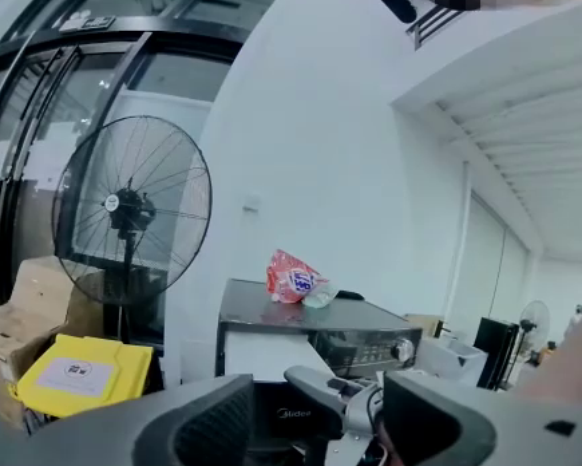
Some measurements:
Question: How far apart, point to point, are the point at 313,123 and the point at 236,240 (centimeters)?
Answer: ~89.2 cm

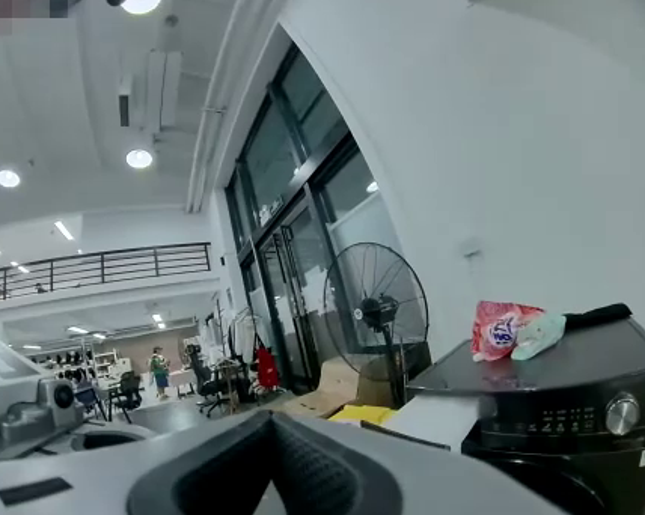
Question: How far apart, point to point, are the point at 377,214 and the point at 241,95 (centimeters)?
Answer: ~296.6 cm

